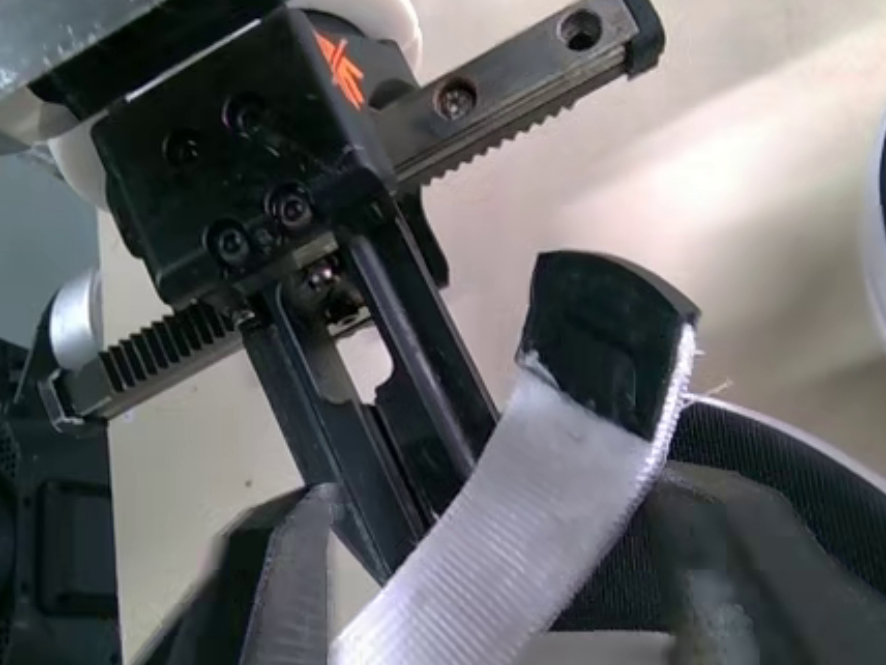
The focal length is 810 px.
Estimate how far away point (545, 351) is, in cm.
9.9
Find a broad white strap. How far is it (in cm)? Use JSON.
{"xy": [555, 489], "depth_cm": 9.3}
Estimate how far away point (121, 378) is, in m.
0.14
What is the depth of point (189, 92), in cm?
10.1
